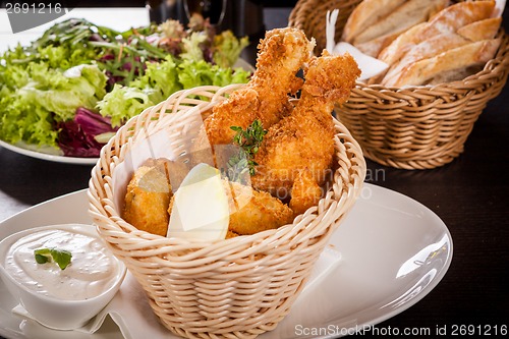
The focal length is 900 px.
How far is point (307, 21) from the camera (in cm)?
96.3
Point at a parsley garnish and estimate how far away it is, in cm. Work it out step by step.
Pixel: (246, 148)
Edge pixels: (235, 180), (257, 119)
Apparent size = sqrt((257 - 235)**2 + (180 - 119)**2) = 65 px
Physical size ~ 4.7 cm
Distance from the camera = focal length * physical size / apparent size = 900 * 4.7 / 65 = 65.1 cm
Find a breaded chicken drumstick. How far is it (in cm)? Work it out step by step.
Pixel: (306, 134)
Edge pixels: (278, 195), (339, 57)
Apparent size = sqrt((339 - 278)**2 + (195 - 57)**2) = 151 px
Physical size ~ 10.9 cm
Distance from the camera = focal length * physical size / apparent size = 900 * 10.9 / 151 = 65.0 cm
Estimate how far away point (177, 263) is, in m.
0.552
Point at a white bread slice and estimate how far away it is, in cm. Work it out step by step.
Pixel: (445, 63)
Edge pixels: (383, 85), (500, 43)
Apparent size = sqrt((500 - 383)**2 + (85 - 43)**2) = 124 px
Physical size ~ 11.4 cm
Distance from the camera = focal length * physical size / apparent size = 900 * 11.4 / 124 = 82.7 cm
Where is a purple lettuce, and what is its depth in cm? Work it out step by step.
Pixel: (83, 133)
Edge pixels: (61, 149), (108, 118)
Apparent size = sqrt((108 - 61)**2 + (149 - 118)**2) = 56 px
Physical size ~ 5.5 cm
Distance from the camera = focal length * physical size / apparent size = 900 * 5.5 / 56 = 88.4 cm
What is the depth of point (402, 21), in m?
0.940
